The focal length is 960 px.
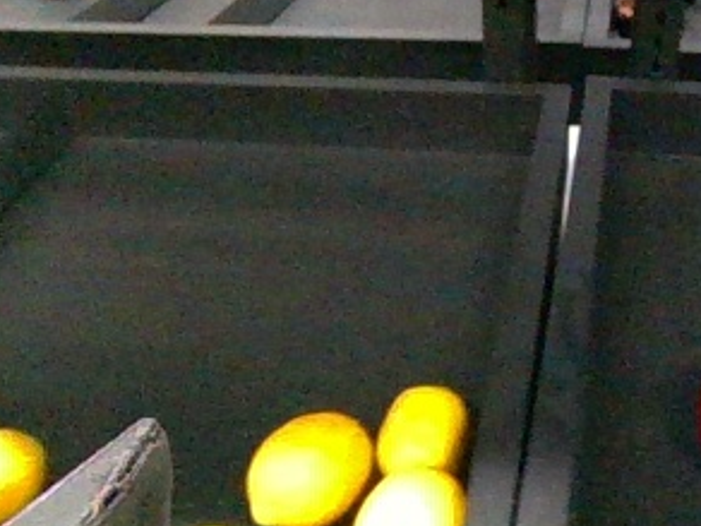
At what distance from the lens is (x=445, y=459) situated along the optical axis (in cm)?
56.9

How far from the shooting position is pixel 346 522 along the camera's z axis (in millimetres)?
585

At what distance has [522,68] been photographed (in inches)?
34.87

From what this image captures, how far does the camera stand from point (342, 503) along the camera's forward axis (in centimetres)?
56.8

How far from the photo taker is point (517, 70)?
888mm
